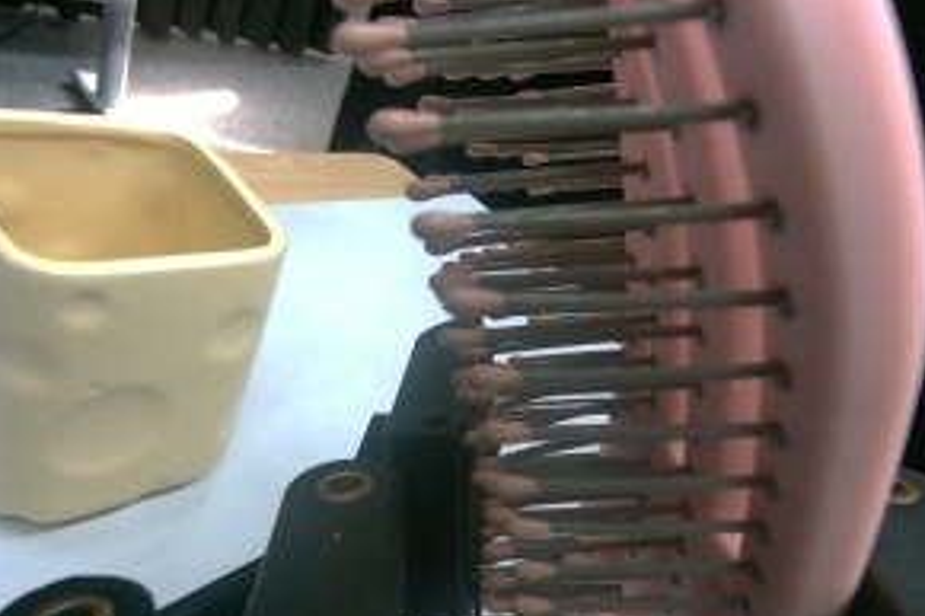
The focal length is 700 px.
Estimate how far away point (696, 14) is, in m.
0.052
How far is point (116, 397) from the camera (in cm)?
20.5
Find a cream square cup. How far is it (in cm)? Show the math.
Location: (103, 244)
Endpoints: (98, 118), (109, 504)
Span in pixels = √((109 - 98)² + (504 - 118)²) = 386 px
Real span ≈ 12.9 cm
Depth = focal length × real span / span in pixels = 700 × 12.9 / 386 = 23.4 cm
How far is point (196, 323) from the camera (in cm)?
20.7
